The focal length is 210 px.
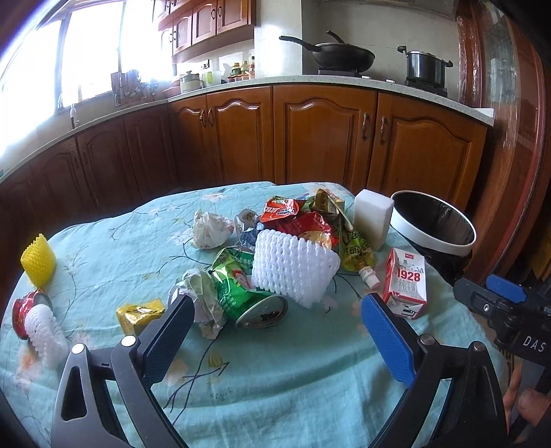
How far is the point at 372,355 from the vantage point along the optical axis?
0.163 m

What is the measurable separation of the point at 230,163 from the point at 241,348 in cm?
111.9

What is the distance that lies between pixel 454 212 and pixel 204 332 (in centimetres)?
52.0

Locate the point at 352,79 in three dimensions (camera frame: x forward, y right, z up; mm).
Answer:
(589, 271, 571)

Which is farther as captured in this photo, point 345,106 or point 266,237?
point 345,106

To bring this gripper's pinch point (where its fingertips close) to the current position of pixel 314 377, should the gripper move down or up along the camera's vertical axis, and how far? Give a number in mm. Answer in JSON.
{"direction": "down", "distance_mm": 89}

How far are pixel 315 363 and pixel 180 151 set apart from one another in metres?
1.537

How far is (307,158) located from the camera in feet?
2.940

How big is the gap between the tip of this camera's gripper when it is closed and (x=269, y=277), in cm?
6.1

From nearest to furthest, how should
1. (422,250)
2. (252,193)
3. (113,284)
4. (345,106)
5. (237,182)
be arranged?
(113,284)
(422,250)
(252,193)
(345,106)
(237,182)

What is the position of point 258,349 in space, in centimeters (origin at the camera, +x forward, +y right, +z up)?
(18.4, -1.9, -10.9)

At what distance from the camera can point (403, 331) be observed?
0.235 ft

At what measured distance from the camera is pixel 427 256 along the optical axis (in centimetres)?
27.8

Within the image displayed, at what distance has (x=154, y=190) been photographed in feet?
4.380

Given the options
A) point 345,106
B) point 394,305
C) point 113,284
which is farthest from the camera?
point 345,106

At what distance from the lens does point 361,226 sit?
0.927 ft

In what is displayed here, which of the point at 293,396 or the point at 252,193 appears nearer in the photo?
the point at 293,396

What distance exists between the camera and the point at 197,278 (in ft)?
0.597

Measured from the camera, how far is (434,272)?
0.811ft

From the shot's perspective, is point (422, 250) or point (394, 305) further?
point (422, 250)

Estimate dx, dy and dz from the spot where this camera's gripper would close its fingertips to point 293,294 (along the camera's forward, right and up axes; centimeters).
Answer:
(5.5, 1.3, -1.7)

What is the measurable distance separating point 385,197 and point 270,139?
0.811 metres

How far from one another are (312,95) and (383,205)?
70.7cm

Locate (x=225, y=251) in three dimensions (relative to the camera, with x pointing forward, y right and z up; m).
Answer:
(0.218, -0.055, -0.017)

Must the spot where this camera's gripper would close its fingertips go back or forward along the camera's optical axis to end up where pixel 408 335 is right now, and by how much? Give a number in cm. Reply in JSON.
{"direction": "back", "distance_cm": 6.2}

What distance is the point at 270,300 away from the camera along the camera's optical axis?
178 mm

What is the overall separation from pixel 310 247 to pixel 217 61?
6.465 ft
